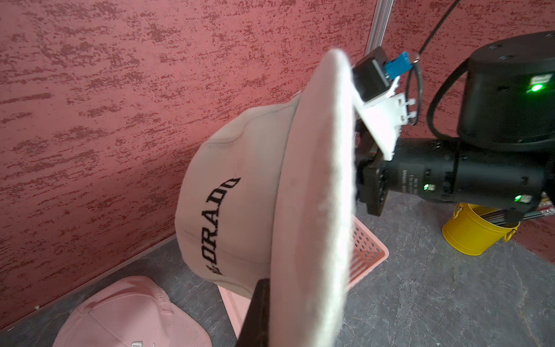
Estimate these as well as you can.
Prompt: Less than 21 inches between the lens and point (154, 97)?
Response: yes

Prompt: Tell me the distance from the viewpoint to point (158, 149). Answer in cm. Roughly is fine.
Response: 43 centimeters

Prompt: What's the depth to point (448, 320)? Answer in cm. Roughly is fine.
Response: 43 centimeters

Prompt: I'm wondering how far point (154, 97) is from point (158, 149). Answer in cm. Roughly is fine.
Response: 10 centimeters

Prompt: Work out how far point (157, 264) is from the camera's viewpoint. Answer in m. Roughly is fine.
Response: 0.50 meters

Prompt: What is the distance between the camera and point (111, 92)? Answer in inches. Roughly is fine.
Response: 13 inches

